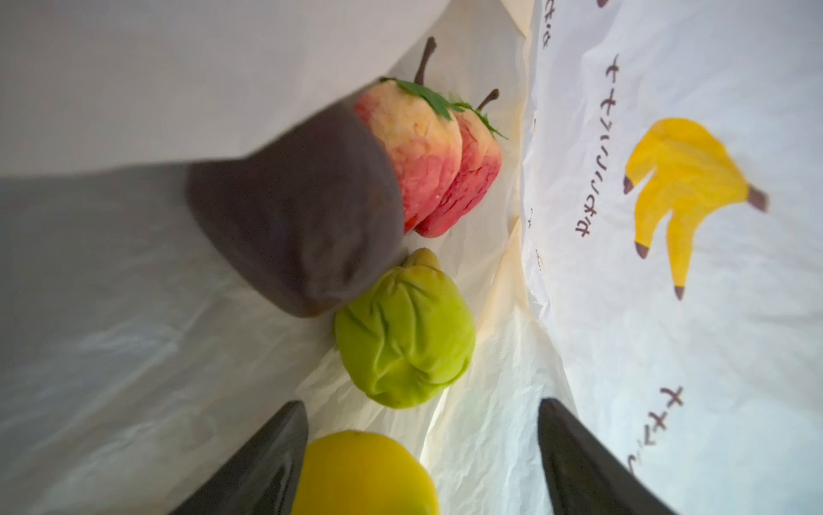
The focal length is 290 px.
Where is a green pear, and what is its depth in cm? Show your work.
Pixel: (404, 331)
Opposite edges: (351, 376), (462, 297)
Apparent size = sqrt((462 - 351)**2 + (376 - 297)**2) = 136 px
Physical size ~ 6.3 cm
Distance = focal length * physical size / apparent size = 290 * 6.3 / 136 = 13.4 cm
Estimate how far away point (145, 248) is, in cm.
8.4
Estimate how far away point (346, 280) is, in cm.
8.9
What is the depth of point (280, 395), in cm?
13.1
